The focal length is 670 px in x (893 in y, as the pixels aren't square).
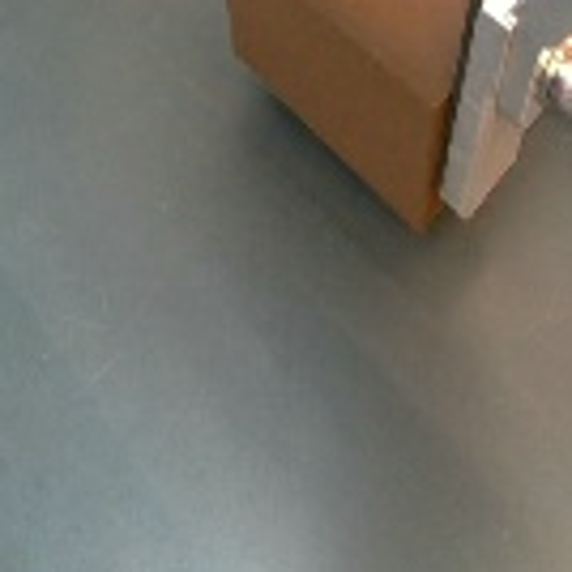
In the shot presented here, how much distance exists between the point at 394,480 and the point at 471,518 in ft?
0.05

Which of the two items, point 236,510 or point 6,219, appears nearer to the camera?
point 236,510

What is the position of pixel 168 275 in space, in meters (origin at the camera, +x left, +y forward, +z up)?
(0.026, 0.149, 0.002)

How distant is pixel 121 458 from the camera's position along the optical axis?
0.13 metres

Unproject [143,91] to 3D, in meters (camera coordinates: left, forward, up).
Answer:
(0.037, 0.172, 0.038)

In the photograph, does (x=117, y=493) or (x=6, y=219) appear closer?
(x=117, y=493)

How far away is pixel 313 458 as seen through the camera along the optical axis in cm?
13.1

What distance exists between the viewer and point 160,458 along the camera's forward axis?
13.3 cm

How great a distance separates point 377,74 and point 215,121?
1.91 inches

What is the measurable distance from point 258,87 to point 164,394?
65 millimetres

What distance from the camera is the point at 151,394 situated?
0.14 meters

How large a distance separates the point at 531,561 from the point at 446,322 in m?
0.04

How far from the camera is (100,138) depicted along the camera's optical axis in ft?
0.55

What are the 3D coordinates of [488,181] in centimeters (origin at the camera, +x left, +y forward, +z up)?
(-4.3, 13.8, 1.6)

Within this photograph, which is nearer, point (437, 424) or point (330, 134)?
point (437, 424)

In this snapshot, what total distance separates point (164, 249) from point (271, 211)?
0.082ft

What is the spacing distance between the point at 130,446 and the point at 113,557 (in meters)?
0.02

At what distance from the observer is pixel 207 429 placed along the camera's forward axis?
0.443 ft

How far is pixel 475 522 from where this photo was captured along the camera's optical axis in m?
0.12

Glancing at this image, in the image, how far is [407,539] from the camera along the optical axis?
0.12 meters

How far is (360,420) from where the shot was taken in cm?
13.3
